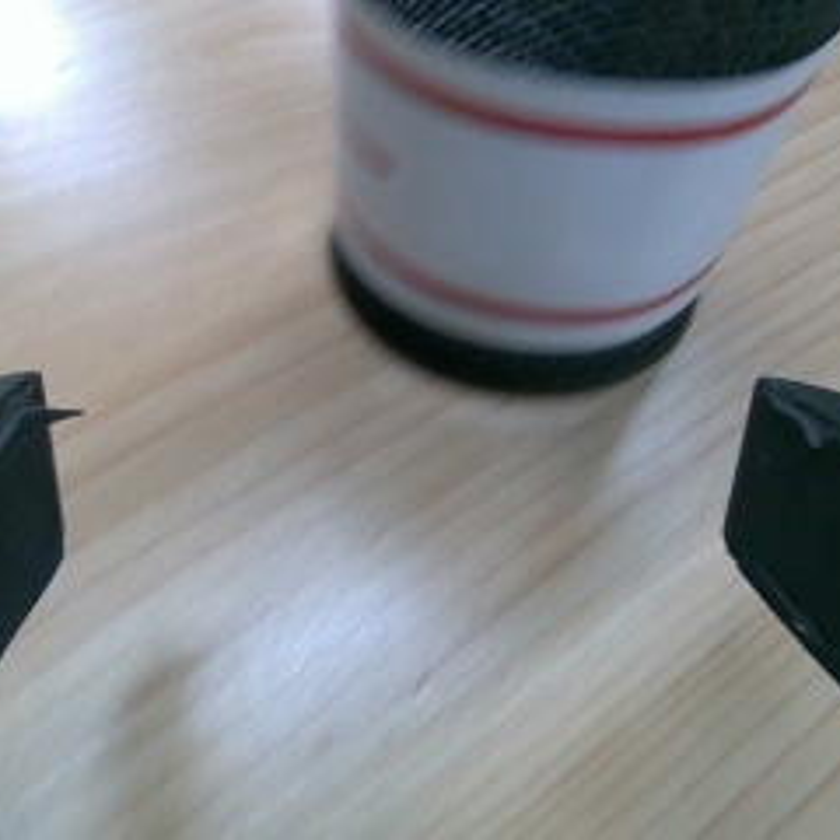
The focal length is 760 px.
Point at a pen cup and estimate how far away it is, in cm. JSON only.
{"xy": [561, 127], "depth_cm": 10.6}
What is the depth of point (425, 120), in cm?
11.5
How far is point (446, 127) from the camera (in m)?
0.11
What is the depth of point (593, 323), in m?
0.14
